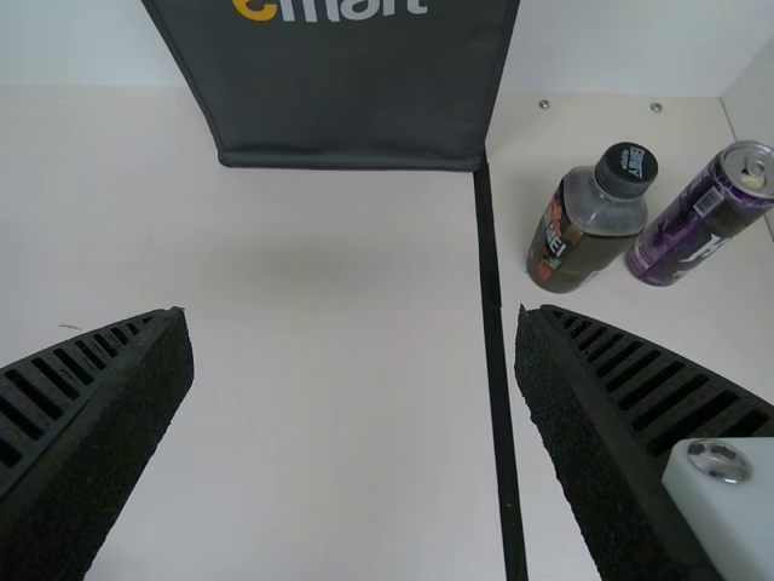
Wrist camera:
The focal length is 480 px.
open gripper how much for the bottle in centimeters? 7.3
